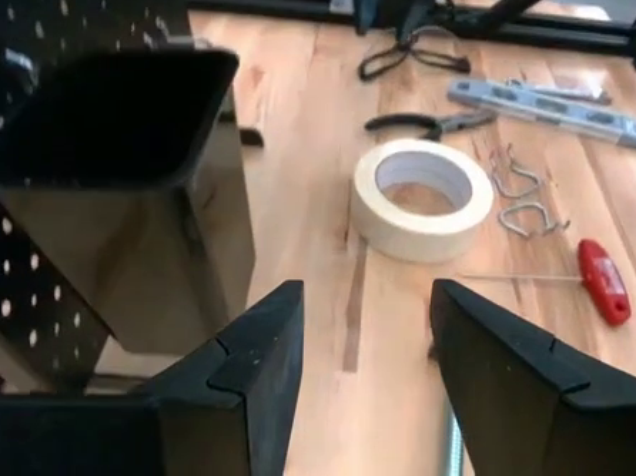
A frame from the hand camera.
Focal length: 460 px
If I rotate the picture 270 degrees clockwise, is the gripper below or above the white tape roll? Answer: Below
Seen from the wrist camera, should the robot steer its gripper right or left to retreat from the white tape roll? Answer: Left
